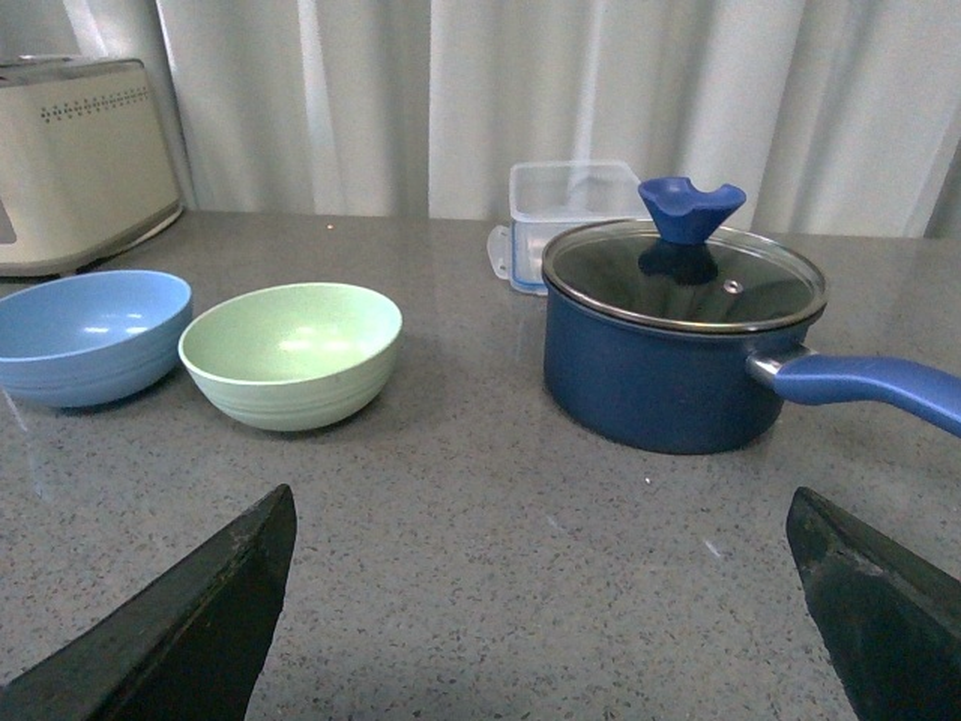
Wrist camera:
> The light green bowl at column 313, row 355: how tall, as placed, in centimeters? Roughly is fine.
6
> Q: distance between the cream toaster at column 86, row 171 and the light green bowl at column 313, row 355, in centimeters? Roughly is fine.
36
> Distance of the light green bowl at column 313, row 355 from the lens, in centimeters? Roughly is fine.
43
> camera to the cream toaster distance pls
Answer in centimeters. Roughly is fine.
58
